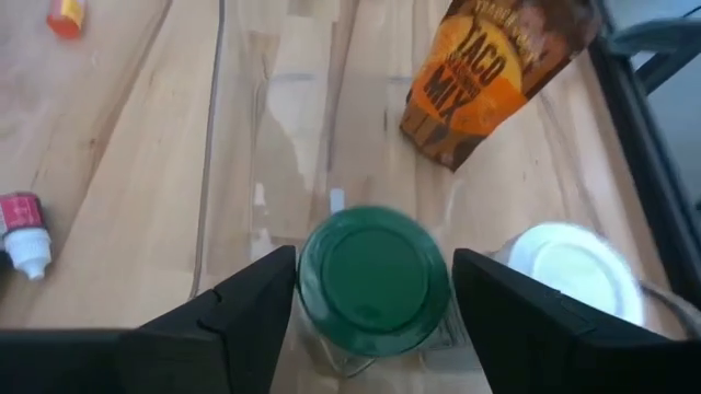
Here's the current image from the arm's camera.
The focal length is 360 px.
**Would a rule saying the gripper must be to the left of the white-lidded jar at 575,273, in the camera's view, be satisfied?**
yes

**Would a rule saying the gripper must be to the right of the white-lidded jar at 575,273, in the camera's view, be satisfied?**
no

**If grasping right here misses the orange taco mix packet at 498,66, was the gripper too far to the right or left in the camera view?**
left

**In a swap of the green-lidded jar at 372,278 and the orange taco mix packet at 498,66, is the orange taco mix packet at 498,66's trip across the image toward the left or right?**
left

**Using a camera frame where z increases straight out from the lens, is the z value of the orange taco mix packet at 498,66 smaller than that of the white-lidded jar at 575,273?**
no

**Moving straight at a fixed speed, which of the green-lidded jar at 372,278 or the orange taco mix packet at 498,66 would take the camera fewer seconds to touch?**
the green-lidded jar

